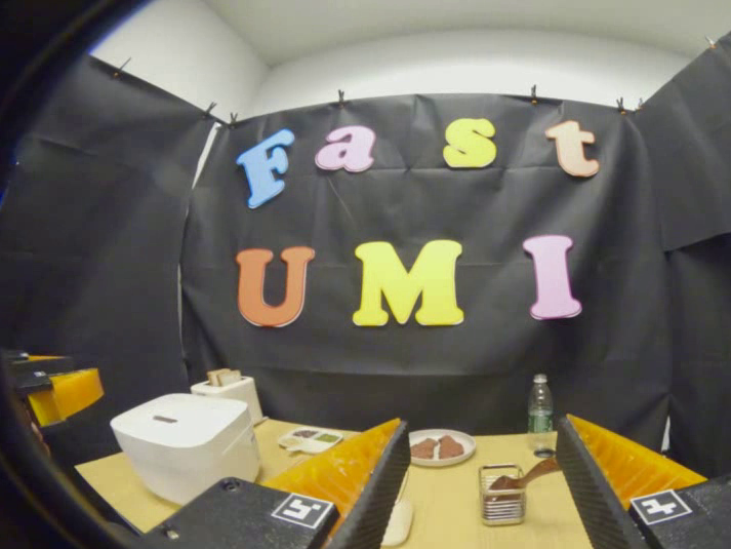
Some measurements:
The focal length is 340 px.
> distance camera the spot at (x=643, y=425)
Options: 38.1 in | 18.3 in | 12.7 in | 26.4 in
26.4 in
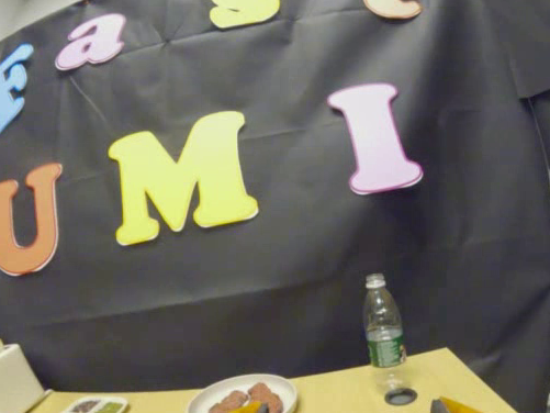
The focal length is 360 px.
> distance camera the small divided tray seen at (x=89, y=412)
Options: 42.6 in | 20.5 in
20.5 in
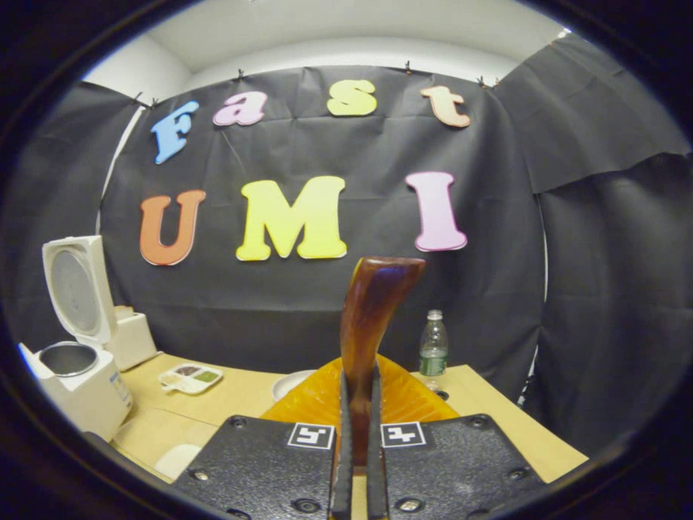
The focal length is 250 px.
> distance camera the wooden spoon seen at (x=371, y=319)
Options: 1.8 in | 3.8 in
3.8 in
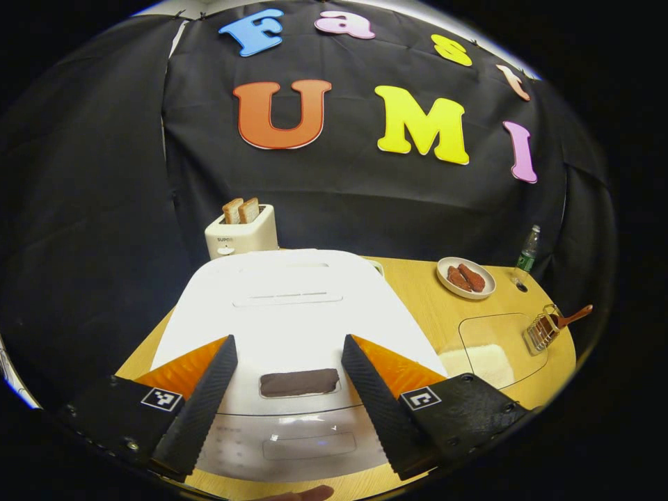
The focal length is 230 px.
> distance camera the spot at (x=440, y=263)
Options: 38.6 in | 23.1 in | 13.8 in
23.1 in
